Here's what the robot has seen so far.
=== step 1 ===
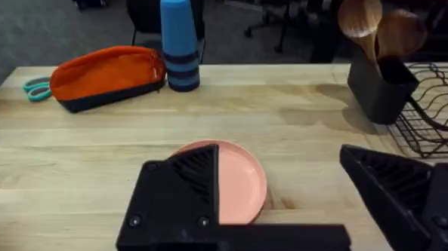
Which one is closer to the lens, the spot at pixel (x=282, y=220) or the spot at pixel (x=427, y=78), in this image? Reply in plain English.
Between the spot at pixel (x=282, y=220) and the spot at pixel (x=427, y=78), the one closer to the camera is the spot at pixel (x=282, y=220).

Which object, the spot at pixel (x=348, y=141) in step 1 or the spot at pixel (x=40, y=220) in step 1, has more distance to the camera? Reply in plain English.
Of the spot at pixel (x=348, y=141) in step 1 and the spot at pixel (x=40, y=220) in step 1, the one farther from the camera is the spot at pixel (x=348, y=141) in step 1.

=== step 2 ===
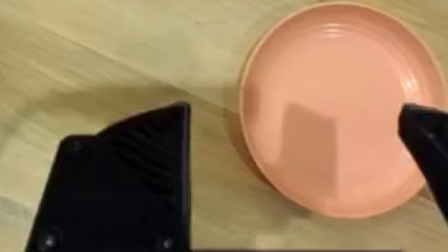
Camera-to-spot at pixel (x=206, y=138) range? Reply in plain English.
The spot at pixel (x=206, y=138) has a depth from the camera of 392 millimetres.

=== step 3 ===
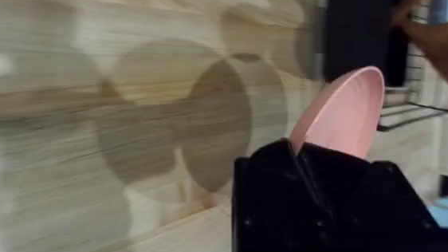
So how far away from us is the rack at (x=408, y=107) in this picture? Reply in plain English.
The rack at (x=408, y=107) appears at a camera distance of 749 millimetres.

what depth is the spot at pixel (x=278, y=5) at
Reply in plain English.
In this image, the depth of the spot at pixel (x=278, y=5) is roughly 398 millimetres.

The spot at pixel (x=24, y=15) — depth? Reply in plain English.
The depth at the spot at pixel (x=24, y=15) is 221 millimetres.

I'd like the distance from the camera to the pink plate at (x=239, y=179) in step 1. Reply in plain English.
The pink plate at (x=239, y=179) in step 1 sits 459 millimetres from the camera.

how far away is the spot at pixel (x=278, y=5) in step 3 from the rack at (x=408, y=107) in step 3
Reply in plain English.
The 3D distance between the rack at (x=408, y=107) in step 3 and the spot at pixel (x=278, y=5) in step 3 comes to 551 millimetres.

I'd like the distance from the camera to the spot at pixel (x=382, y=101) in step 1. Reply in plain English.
The camera sees the spot at pixel (x=382, y=101) in step 1 at a depth of 495 millimetres.

